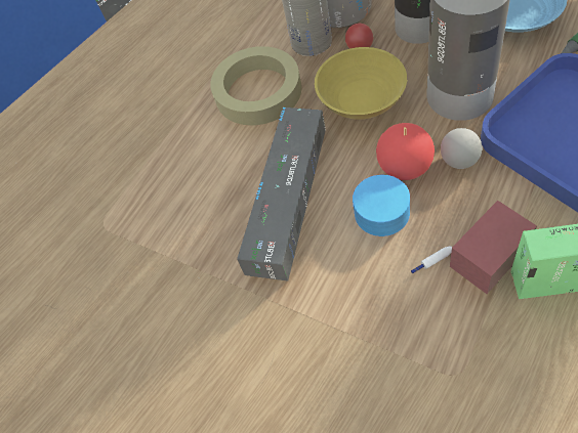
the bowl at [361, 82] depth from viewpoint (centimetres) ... 73.5
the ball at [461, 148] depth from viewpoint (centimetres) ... 61.9
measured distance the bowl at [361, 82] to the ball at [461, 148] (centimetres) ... 17.3
